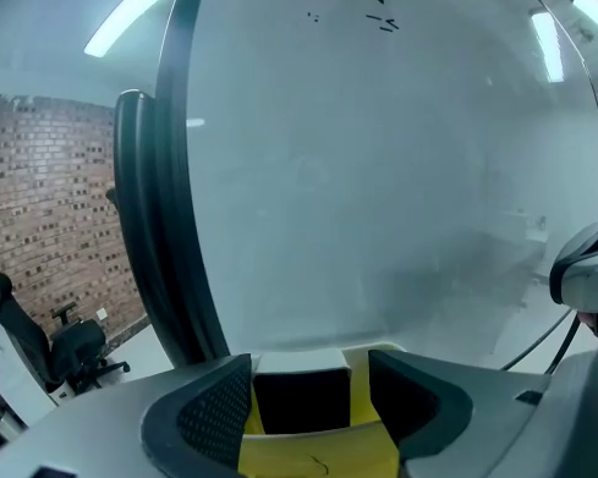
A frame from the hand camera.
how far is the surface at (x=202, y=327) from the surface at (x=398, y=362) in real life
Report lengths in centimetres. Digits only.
11
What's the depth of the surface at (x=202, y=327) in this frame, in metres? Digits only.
0.10
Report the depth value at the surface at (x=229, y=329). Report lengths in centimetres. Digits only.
10
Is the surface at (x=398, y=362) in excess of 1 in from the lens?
Yes.
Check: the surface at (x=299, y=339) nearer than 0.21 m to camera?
Yes.
